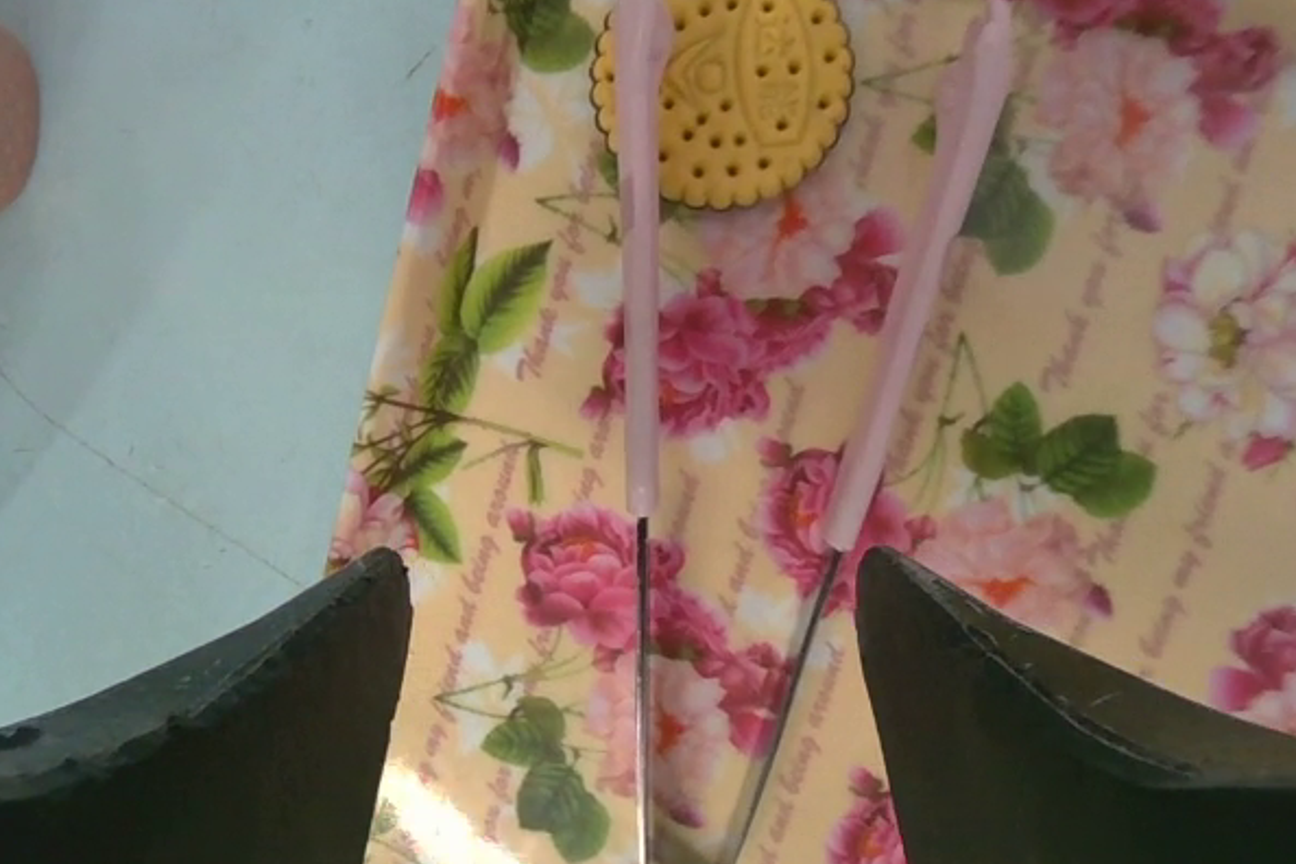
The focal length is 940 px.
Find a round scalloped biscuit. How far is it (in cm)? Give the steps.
Location: (762, 68)
Edges: (665, 74), (851, 79)
Apparent span = √((851 - 665)² + (79 - 74)²) = 186 px
True span ≈ 3.5 cm
Distance = focal length × true span / apparent span = 940 × 3.5 / 186 = 17.7 cm
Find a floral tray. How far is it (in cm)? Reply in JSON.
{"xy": [1225, 424], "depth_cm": 17.9}
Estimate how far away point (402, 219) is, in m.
0.195
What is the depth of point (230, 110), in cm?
19.6
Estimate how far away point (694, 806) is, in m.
0.197
